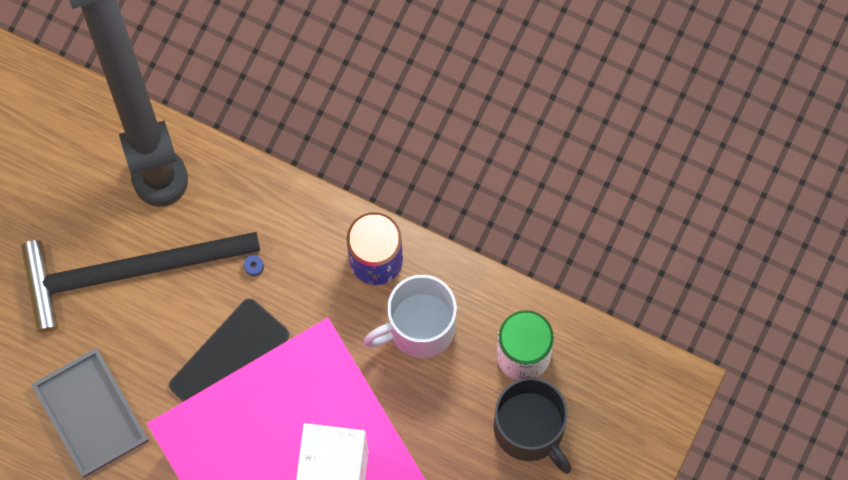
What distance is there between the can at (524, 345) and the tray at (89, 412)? 0.54 m
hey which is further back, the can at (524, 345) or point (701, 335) Point (701, 335)
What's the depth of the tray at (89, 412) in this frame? 3.65 m
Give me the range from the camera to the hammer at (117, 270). 3.66 m
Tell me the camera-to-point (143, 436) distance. 3.63 m
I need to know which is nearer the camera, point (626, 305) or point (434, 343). Point (434, 343)
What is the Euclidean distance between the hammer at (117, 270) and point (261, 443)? 0.37 m
